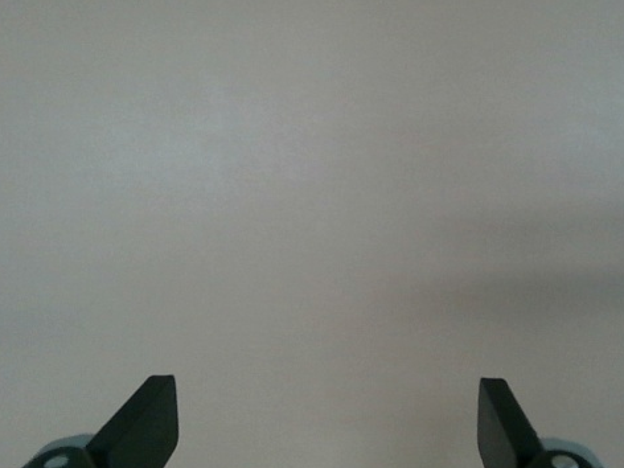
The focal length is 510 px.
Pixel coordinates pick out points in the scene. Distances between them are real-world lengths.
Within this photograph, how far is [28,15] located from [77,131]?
0.146m

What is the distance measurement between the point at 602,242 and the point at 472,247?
0.156m

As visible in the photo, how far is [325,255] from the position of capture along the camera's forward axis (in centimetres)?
62.0

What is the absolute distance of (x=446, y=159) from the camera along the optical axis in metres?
0.592

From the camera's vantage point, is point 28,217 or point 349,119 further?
point 28,217

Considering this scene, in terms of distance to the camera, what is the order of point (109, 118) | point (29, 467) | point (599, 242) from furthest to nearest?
1. point (109, 118)
2. point (599, 242)
3. point (29, 467)

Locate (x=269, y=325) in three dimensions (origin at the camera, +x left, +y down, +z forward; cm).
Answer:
(5.1, 11.2, 63.7)

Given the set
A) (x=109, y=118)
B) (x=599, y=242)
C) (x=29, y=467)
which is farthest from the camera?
(x=109, y=118)

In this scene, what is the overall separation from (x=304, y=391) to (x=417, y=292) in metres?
0.186

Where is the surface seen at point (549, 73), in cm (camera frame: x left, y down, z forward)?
(-27.7, -18.7, 56.7)

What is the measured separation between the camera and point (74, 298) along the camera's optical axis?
65.9 cm

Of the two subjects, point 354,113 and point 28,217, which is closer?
point 354,113

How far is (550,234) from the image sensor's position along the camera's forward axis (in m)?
0.589

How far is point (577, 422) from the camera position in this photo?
612mm

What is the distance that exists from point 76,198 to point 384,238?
375 millimetres

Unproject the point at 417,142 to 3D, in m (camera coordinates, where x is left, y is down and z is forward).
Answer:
(-0.124, -0.108, 0.593)

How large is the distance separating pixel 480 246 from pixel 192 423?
419 millimetres

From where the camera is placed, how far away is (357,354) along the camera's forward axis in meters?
0.630

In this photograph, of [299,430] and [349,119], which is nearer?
[349,119]

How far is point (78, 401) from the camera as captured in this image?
0.675 m

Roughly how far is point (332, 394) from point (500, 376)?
208mm

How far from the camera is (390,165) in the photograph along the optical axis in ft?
1.966

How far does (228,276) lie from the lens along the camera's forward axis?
63.6 cm
